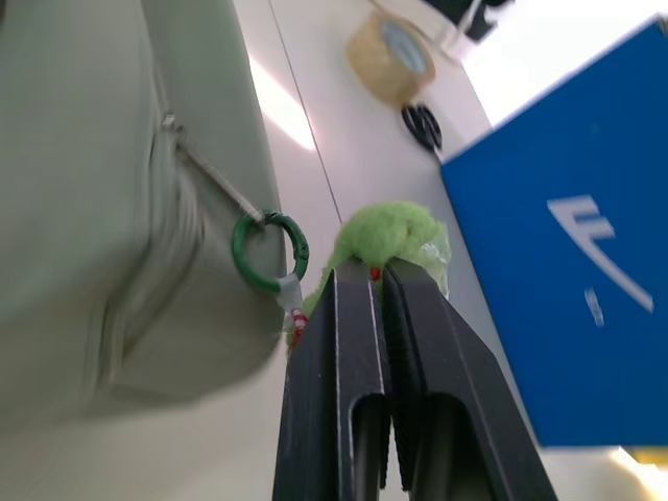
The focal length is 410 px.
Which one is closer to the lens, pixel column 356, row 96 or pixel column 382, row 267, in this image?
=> pixel column 382, row 267
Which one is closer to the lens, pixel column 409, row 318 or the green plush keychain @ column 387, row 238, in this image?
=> pixel column 409, row 318
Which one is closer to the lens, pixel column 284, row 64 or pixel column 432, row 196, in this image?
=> pixel column 284, row 64
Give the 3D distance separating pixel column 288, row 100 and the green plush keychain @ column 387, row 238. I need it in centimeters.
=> 30.3 cm
